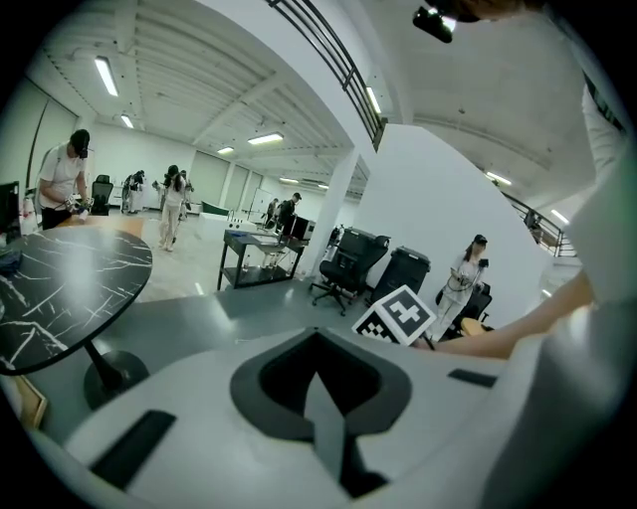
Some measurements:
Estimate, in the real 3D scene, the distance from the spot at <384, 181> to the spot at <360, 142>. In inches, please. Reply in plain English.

A straight line from the spot at <384, 181> to the spot at <360, 142> would be 35.4in long.

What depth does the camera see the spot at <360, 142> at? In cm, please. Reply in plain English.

From the viewpoint of this photo, the spot at <360, 142> is 218.6cm away.

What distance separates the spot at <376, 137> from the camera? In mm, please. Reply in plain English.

Relative to the camera, the spot at <376, 137> sits at a depth of 2786mm.

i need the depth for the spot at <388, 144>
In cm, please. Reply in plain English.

In this image, the depth of the spot at <388, 144> is roughly 259.8cm.

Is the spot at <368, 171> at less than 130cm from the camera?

Nope.

